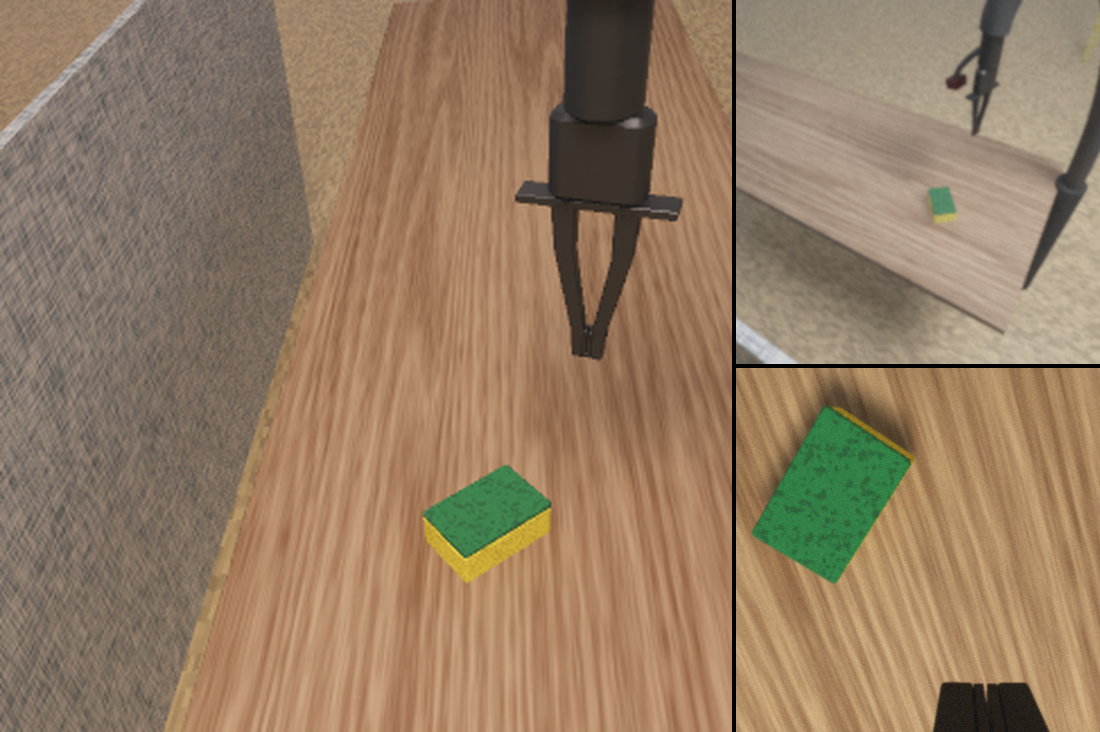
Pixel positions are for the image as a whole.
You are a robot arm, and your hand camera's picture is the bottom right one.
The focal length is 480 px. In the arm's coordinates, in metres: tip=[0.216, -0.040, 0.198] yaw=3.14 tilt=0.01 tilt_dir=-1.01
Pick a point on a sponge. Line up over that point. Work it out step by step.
Sponge: pixel (832, 493)
Where the gripper would land: (959, 511)
Error right in the image ≈ -0.080 m
Error up in the image ≈ 0.017 m
Image right, in the arm's axes = (cos(yaw), sin(yaw)) = (cos(3.14), sin(3.14)) = (-1.000, 0.002)
Image up, in the arm's axes = (-sin(yaw), cos(yaw)) = (-0.002, -1.000)
Move = error right * image right + error up * image up = -0.080 * (-1.000, 0.002) + 0.017 * (-0.002, -1.000) = (0.080, -0.017) m
Goal = tip + move = (0.216, -0.040) + (0.080, -0.017) = (0.296, -0.057) m
Length of the move = sqrt(0.080^2 + (-0.017)^2) = 0.082 m
Lined up to begin with (within 0.02 m)? 0.082 >= 0.02, so no
